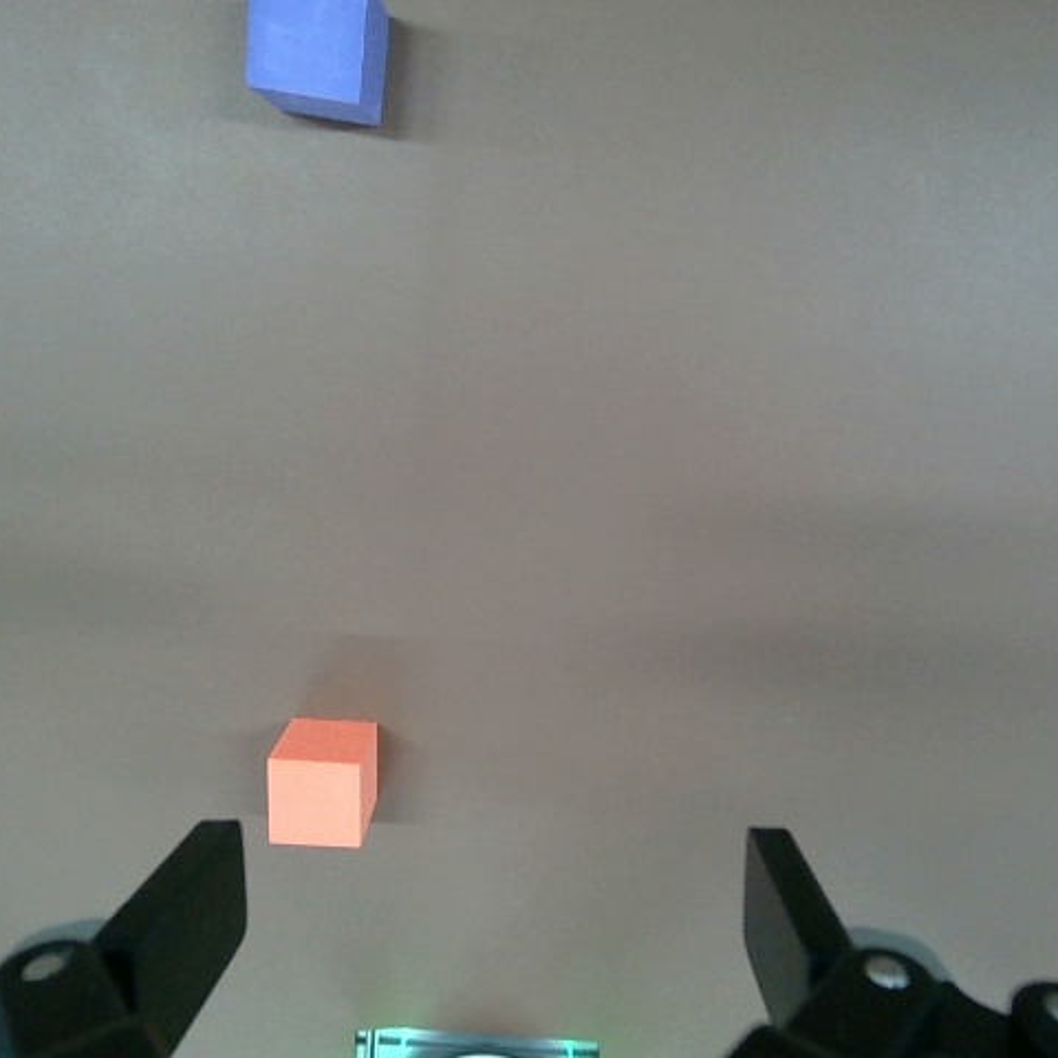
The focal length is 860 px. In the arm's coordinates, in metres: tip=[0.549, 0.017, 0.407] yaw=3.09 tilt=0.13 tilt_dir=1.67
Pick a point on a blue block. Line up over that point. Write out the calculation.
Blue block: at (316, 60)
Going straight down, the gripper lands at: (523, 474)
Gap right in the picture: about -0.102 m
Gap up in the picture: about 0.231 m
Picture right, in the arm's axes = (cos(yaw), sin(yaw)) = (cos(3.09), sin(3.09)) = (-0.999, 0.052)
Picture up, in the arm's axes = (-sin(yaw), cos(yaw)) = (-0.052, -0.999)
Move = gap right * picture right + gap up * picture up = -0.102 * (-0.999, 0.052) + 0.231 * (-0.052, -0.999) = (0.090, -0.236) m
Target = tip + move = (0.549, 0.017) + (0.090, -0.236) = (0.639, -0.219) m
Distance to move = sqrt(0.090^2 + (-0.236)^2) = 0.253 m
Already lined up (within 0.02 m)? 0.253 >= 0.02, so no
